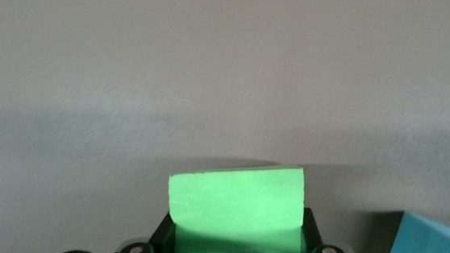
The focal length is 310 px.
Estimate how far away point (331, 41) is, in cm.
21.2
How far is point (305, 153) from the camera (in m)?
0.21
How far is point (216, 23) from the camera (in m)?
0.22
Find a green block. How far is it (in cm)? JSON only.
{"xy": [237, 218], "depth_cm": 13.3}
